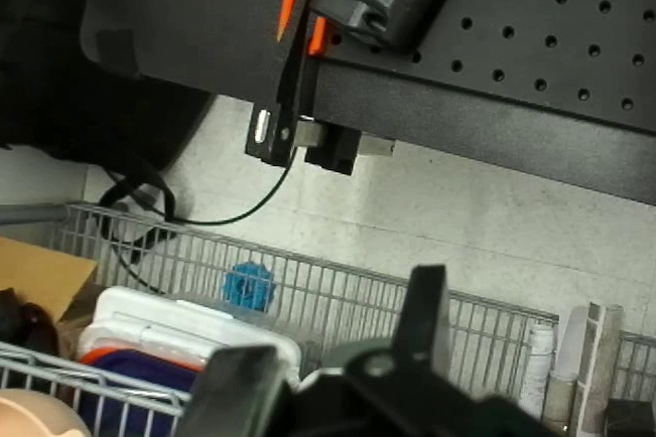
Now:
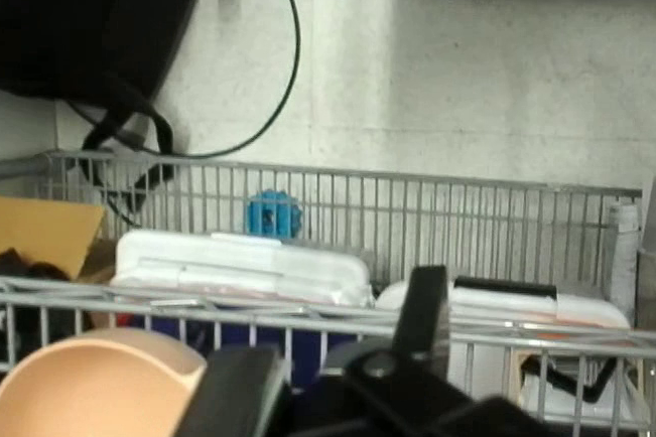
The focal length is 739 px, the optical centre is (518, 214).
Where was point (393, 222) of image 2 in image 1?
[344, 310]
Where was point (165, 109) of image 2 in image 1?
[176, 179]
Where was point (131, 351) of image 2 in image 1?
[25, 413]
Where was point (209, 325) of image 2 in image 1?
[96, 397]
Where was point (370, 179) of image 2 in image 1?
[330, 270]
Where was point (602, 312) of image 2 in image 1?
hidden
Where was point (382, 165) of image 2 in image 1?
[350, 256]
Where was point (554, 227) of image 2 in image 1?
[481, 338]
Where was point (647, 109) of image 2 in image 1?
[589, 243]
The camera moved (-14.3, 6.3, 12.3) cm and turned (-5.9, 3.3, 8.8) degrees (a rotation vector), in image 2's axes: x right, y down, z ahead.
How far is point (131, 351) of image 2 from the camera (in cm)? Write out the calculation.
Match in image 1: (25, 413)
Lens distortion: small
Without the rotation = (25, 413) rotated by (5.9, -3.3, -8.8) degrees = (8, 416)
Disparity in x = 8 - 131 = -123 px
Pixels from centre = 8 - 518 = -510 px
Depth = (focal length × move right - pixels from centre × move ahead) / disparity = (739 × (-14.3) - (-510) × 12.3) / (-123) = (-10567.7 - (-6273)) / (-123) = -4294.7 / (-123) = 34.9 cm
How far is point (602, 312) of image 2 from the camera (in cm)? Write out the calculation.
Match in image 1: hidden, so can't triangulate
Depth ≈ 80.6 cm
